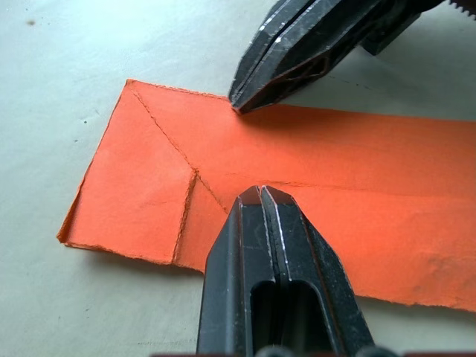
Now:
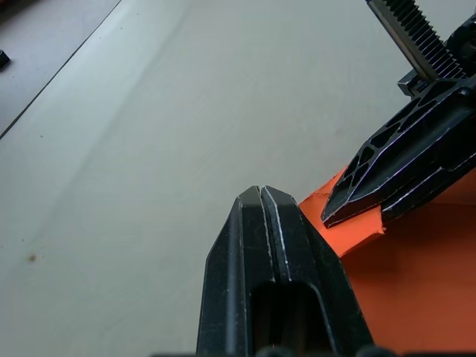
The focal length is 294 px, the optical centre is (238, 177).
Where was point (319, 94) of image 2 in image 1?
out of view
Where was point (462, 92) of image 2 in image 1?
out of view
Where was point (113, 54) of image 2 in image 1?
out of view
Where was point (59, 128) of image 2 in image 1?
out of view
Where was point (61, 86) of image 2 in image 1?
out of view
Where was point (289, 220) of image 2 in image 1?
on the gripper
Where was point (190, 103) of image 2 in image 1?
out of view
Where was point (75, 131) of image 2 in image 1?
out of view
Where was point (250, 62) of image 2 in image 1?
out of view
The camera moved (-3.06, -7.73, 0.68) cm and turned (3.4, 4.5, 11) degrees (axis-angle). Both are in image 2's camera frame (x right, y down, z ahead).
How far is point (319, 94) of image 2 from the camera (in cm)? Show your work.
Same point in image 1: out of view, so can't triangulate
Estimated depth ≈ 18.8 cm
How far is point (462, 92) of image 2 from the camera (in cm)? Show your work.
Same point in image 1: out of view, so can't triangulate
Estimated depth ≈ 10.0 cm
